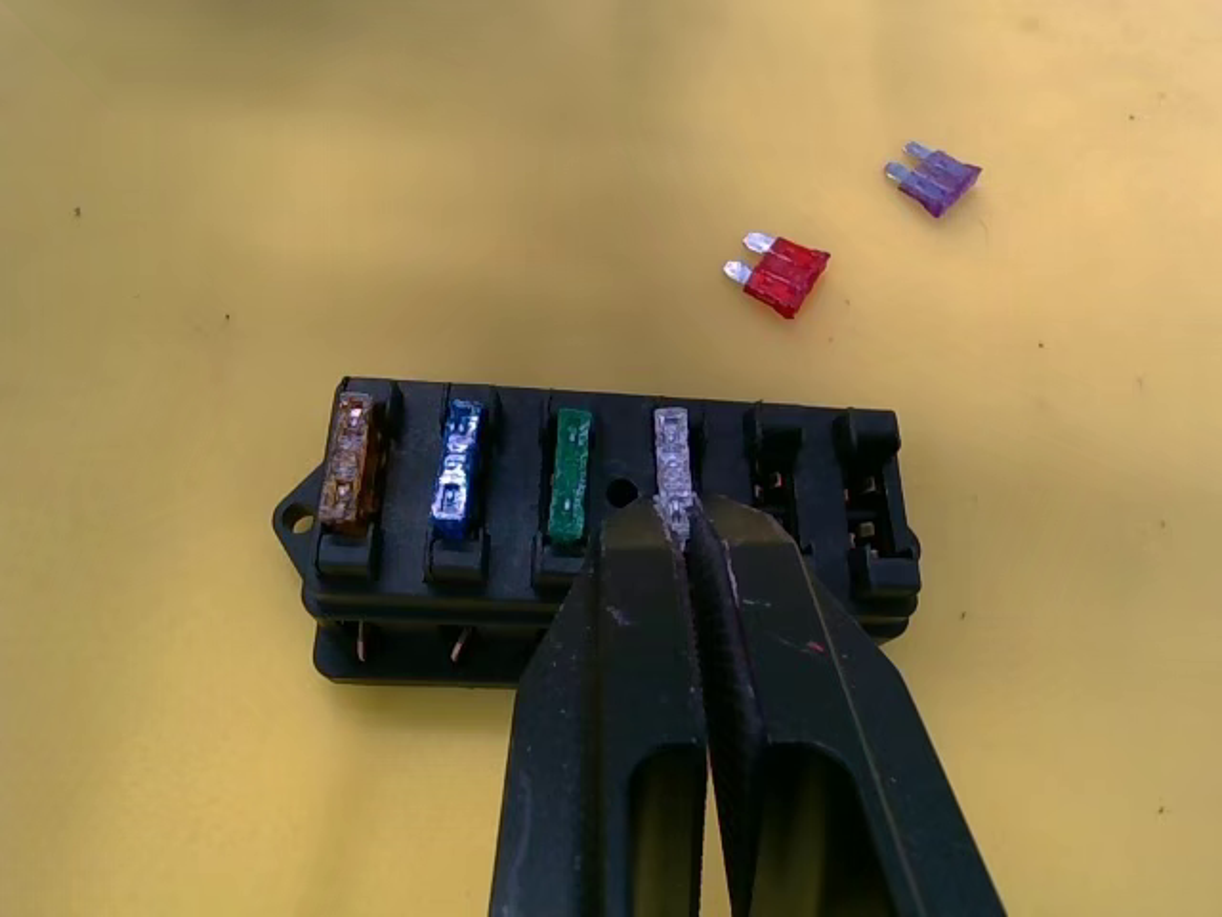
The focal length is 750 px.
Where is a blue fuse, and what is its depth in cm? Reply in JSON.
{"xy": [455, 497], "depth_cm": 10.7}
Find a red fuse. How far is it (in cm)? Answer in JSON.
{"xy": [787, 272], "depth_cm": 15.4}
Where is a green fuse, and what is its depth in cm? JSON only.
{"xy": [566, 520], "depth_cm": 10.9}
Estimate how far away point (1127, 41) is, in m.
0.201
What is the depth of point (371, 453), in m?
0.110
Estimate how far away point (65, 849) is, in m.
0.102
